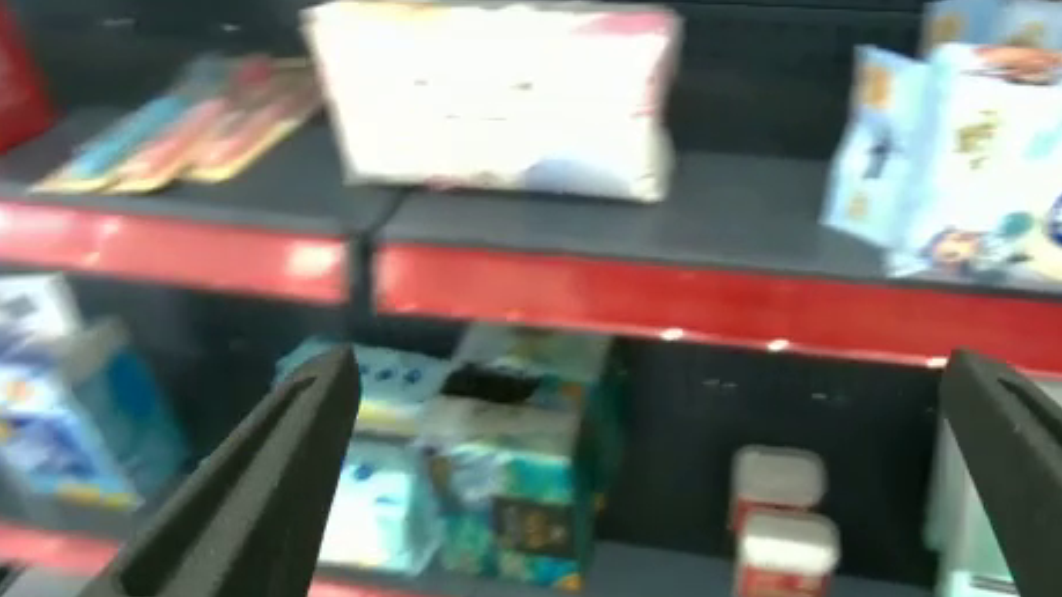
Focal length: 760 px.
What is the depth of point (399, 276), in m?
0.443
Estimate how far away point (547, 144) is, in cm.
43.8
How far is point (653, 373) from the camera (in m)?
0.776
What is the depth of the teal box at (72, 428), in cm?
69.5
